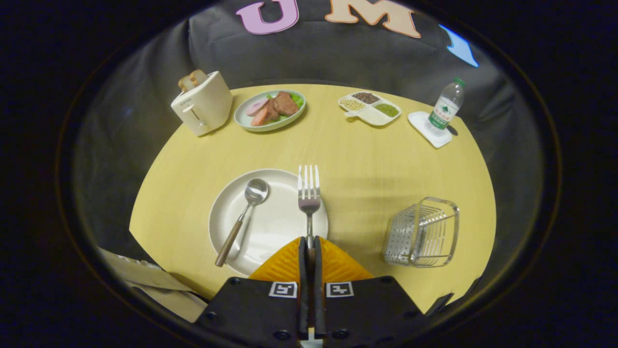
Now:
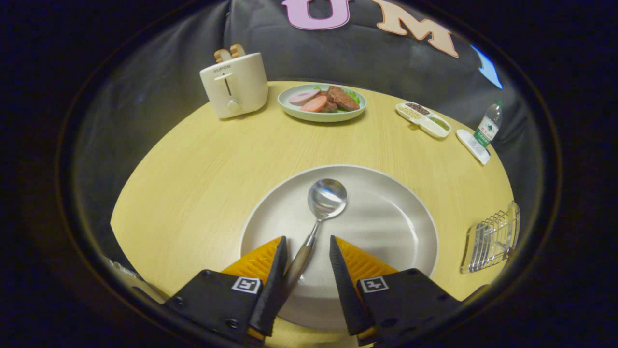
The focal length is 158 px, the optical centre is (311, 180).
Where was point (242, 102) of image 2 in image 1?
[209, 123]
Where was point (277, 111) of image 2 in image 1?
[236, 124]
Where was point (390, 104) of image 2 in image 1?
[335, 98]
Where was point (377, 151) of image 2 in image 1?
[305, 150]
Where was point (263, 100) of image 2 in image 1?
[226, 116]
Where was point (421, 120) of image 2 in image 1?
[361, 111]
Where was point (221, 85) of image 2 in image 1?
[189, 113]
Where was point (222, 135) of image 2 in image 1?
[200, 150]
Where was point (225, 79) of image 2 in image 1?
[191, 109]
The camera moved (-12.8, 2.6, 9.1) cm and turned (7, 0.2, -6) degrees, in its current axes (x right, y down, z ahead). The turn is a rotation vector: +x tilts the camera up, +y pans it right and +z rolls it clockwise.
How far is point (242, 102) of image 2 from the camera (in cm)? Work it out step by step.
In image 1: (209, 123)
Lens distortion: too large to triangulate
Estimated depth ≈ 30.1 cm
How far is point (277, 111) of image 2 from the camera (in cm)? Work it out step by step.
In image 1: (236, 124)
Lens distortion: too large to triangulate
Estimated depth ≈ 34.4 cm
